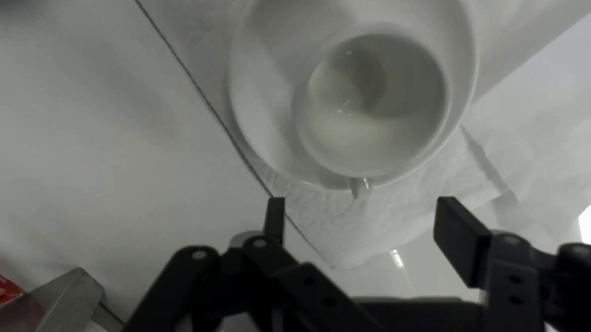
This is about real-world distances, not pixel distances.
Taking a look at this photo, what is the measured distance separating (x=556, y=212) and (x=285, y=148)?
18.0 cm

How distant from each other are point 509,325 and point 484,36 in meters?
0.15

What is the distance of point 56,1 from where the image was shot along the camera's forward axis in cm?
17.2

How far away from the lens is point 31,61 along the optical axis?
7.23 inches

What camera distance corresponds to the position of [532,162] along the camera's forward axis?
21.9 centimetres

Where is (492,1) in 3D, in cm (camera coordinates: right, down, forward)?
(9.4, -7.8, 17.8)

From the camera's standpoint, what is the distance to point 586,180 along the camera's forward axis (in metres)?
0.23

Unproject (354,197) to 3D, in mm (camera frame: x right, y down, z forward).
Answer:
(34, 18, 217)

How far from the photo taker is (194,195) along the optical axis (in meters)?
0.22

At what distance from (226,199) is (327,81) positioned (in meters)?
0.09

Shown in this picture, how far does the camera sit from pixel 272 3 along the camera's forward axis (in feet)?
0.55

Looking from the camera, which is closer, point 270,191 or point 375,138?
point 375,138

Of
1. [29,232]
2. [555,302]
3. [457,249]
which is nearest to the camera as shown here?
[555,302]

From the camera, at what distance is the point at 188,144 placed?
207 mm

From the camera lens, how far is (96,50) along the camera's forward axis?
18.2 cm

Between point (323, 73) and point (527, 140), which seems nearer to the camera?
point (323, 73)

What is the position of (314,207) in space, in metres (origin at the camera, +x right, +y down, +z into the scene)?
(0.011, 0.025, 0.227)

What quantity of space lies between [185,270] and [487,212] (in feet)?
0.66

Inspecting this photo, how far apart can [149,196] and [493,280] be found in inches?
7.39

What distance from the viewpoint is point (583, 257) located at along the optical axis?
0.11 meters

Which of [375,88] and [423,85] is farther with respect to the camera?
[375,88]

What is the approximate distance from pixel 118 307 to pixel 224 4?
219 mm

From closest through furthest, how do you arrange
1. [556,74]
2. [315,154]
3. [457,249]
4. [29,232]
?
[457,249]
[315,154]
[556,74]
[29,232]
